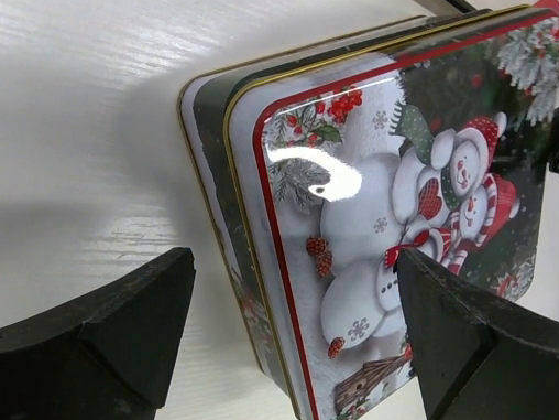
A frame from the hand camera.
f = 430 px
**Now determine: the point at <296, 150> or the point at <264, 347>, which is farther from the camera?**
It's the point at <264, 347>.

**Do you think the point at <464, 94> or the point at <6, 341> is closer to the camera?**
Closer: the point at <6, 341>

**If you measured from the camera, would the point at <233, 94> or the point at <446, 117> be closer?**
The closer one is the point at <233, 94>.

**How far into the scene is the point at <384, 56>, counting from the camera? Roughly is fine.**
Depth: 15 centimeters.

